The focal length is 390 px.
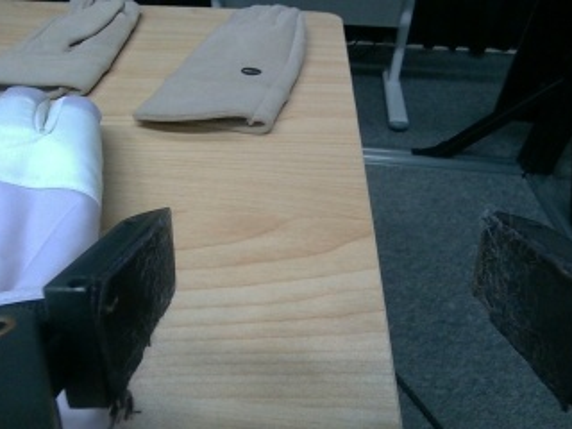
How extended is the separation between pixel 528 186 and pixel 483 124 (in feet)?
0.831

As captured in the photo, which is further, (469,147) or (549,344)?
(469,147)

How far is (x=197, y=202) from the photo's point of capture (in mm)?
188

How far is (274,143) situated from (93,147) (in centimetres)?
9.7

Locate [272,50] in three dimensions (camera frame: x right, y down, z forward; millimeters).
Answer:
(-11, -131, 310)

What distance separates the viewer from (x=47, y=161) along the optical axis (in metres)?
0.159

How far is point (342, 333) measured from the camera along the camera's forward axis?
138 millimetres

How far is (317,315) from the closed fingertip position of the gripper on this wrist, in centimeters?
4.2

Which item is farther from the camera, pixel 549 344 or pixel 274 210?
pixel 274 210

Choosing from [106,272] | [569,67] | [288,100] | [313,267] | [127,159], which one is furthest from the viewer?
[569,67]

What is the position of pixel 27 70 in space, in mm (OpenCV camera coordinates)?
(-190, -106, 284)

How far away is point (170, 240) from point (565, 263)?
0.081 m

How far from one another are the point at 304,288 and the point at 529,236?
0.088 metres

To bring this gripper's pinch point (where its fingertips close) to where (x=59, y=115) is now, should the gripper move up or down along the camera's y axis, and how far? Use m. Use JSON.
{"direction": "up", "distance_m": 0.054}

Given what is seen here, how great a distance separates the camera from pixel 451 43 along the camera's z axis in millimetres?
2043

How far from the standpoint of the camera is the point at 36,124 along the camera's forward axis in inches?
6.87

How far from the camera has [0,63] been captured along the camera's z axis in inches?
11.46

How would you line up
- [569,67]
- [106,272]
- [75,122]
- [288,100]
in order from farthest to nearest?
1. [569,67]
2. [288,100]
3. [75,122]
4. [106,272]

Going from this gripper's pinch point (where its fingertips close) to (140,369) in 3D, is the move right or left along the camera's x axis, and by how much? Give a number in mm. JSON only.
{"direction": "left", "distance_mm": 56}

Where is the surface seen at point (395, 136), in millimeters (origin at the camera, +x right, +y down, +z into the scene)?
(401, -283, 1415)

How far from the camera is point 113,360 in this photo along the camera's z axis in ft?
0.215

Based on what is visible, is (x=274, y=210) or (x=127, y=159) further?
(x=127, y=159)

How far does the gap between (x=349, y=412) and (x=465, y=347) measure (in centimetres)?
81.5

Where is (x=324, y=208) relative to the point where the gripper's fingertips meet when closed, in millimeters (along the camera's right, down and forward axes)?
(10, -9, 75)

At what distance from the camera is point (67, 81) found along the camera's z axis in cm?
27.2

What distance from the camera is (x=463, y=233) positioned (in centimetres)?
106.7

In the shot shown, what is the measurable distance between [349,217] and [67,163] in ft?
0.410
